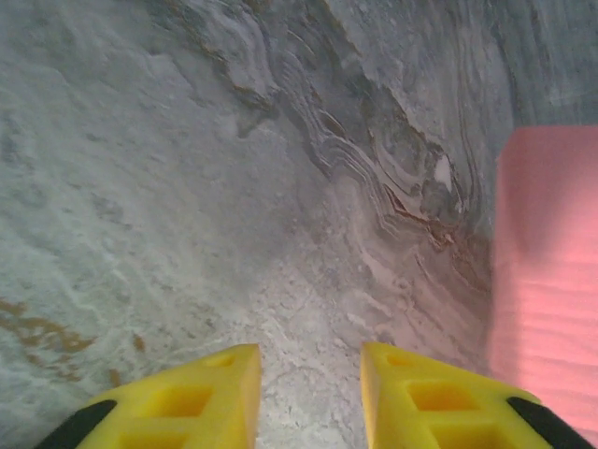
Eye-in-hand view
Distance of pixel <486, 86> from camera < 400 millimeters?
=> yes
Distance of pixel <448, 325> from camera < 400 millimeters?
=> yes
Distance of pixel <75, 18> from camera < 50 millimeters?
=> no
